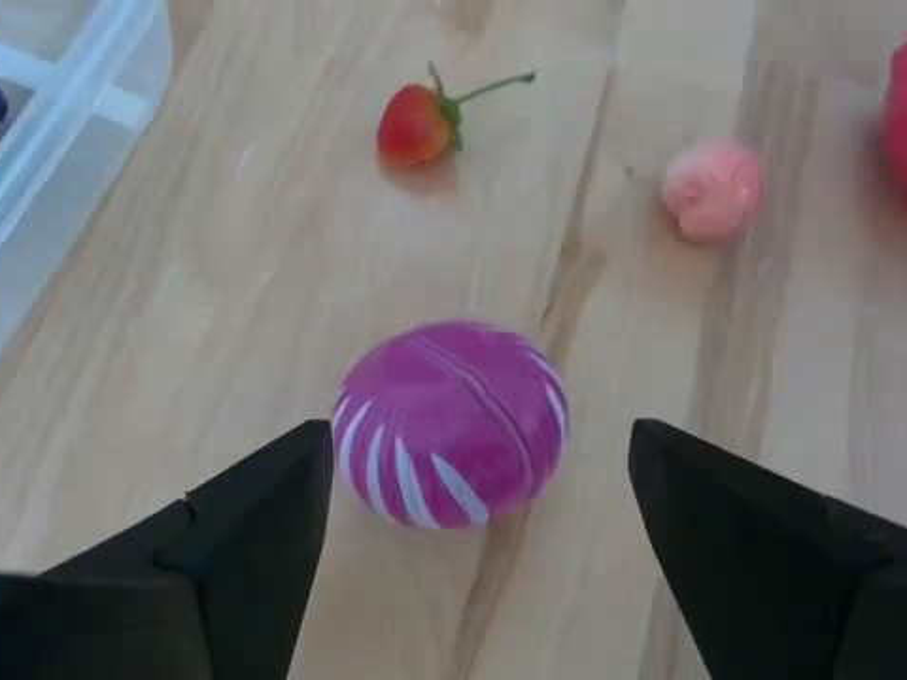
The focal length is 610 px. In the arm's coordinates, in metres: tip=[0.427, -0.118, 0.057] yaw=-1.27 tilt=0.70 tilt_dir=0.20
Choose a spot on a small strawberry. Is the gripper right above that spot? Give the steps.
Small strawberry: at (416, 123)
Spot straight below the gripper: (473, 466)
Error right in the image ≈ -0.010 m
Error up in the image ≈ 0.108 m
Image right, in the arm's axes = (cos(yaw), sin(yaw)) = (cos(-1.27), sin(-1.27)) = (0.296, -0.955)
Image up, in the arm's axes = (-sin(yaw), cos(yaw)) = (0.955, 0.296)
Move = error right × image right + error up × image up = -0.010 × (0.296, -0.955) + 0.108 × (0.955, 0.296) = (0.100, 0.042) m
Goal = tip + move = (0.427, -0.118) + (0.100, 0.042) = (0.527, -0.076) m
Length of the move = √(0.100² + 0.042²) = 0.108 m
Lined up (within 0.02 m)? 0.108 ≥ 0.02, so no
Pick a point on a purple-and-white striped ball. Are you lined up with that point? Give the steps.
Purple-and-white striped ball: at (450, 424)
Spot straight below the gripper: (473, 466)
Error right in the image ≈ -0.005 m
Error up in the image ≈ 0.009 m
Image right, in the arm's axes = (cos(yaw), sin(yaw)) = (cos(-1.27), sin(-1.27)) = (0.296, -0.955)
Image up, in the arm's axes = (-sin(yaw), cos(yaw)) = (0.955, 0.296)
Move = error right × image right + error up × image up = -0.005 × (0.296, -0.955) + 0.009 × (0.955, 0.296) = (0.007, 0.007) m
Goal = tip + move = (0.427, -0.118) + (0.007, 0.007) = (0.434, -0.111) m
Length of the move = √(0.007² + 0.007²) = 0.010 m
Lined up (within 0.02 m)? 0.010 < 0.02, so yes
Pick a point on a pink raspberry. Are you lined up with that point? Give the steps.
Pink raspberry: at (709, 187)
Spot straight below the gripper: (473, 466)
Error right in the image ≈ 0.074 m
Error up in the image ≈ 0.084 m
Image right, in the arm's axes = (cos(yaw), sin(yaw)) = (cos(-1.27), sin(-1.27)) = (0.296, -0.955)
Image up, in the arm's axes = (-sin(yaw), cos(yaw)) = (0.955, 0.296)
Move = error right × image right + error up × image up = 0.074 × (0.296, -0.955) + 0.084 × (0.955, 0.296) = (0.102, -0.046) m
Goal = tip + move = (0.427, -0.118) + (0.102, -0.046) = (0.529, -0.164) m
Length of the move = √(0.102² + (-0.046)²) = 0.112 m
Lined up (within 0.02 m)? 0.112 ≥ 0.02, so no
